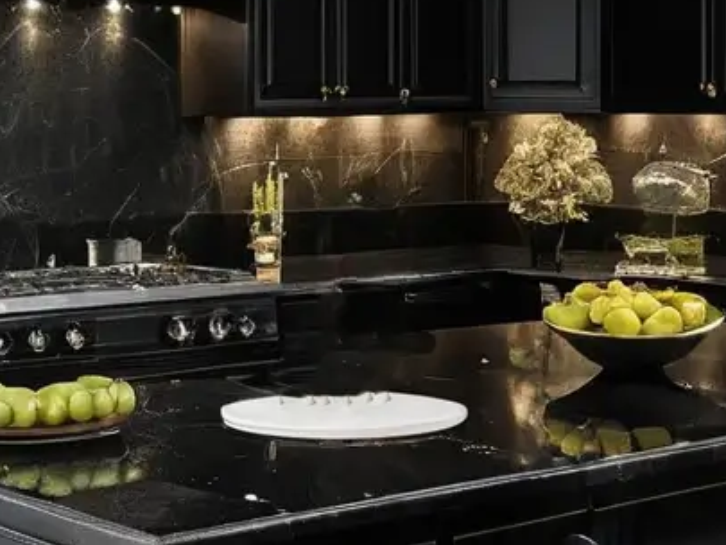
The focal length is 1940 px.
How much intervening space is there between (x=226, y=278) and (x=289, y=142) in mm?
1132

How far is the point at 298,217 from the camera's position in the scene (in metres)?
7.57

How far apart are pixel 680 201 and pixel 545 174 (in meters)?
0.50

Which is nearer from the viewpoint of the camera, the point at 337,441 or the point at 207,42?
the point at 337,441

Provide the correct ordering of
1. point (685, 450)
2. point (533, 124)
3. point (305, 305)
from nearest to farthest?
1. point (685, 450)
2. point (305, 305)
3. point (533, 124)

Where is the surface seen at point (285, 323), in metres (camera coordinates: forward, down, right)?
(6.69, 0.18, -0.27)

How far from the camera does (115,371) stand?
6.10 meters

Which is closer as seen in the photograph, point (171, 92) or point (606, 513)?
point (606, 513)

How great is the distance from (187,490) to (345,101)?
4.06 m

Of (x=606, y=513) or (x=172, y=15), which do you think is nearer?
(x=606, y=513)

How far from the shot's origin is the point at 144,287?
20.5ft

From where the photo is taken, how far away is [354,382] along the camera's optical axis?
422 cm

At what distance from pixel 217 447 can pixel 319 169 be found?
4139mm

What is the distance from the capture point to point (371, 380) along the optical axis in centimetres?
426

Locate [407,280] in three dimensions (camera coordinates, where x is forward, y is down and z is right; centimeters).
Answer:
(705, 3, 16)

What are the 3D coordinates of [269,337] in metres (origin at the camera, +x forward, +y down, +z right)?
(6.52, 0.22, -0.31)

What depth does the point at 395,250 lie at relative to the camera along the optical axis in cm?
793

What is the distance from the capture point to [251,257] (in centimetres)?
729

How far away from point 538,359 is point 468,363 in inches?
7.6

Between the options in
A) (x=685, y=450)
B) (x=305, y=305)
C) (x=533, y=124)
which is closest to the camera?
(x=685, y=450)

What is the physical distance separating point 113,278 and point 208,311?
1.16ft

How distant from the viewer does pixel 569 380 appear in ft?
14.3

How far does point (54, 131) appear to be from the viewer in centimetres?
678
